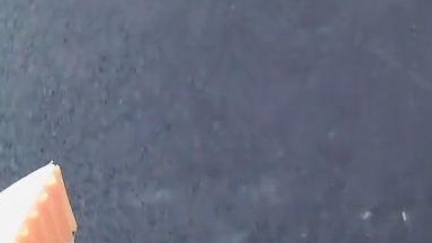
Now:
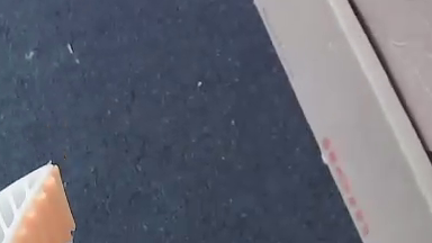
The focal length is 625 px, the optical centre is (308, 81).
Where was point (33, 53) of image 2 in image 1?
[368, 214]
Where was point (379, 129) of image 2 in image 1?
out of view
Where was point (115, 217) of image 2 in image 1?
out of view
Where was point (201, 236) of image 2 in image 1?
out of view
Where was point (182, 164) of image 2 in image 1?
out of view
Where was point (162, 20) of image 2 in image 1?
out of view
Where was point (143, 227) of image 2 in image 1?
out of view
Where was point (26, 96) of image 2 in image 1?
out of view
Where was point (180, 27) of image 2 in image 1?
out of view
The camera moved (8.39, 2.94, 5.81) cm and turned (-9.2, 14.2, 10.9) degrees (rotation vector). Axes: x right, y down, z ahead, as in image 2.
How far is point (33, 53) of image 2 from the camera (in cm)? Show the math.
Match in image 1: (368, 214)
Lens distortion: too large to triangulate
Depth ≈ 25.3 cm
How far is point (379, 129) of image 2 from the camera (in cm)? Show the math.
Match in image 1: out of view, so can't triangulate
Depth ≈ 18.0 cm
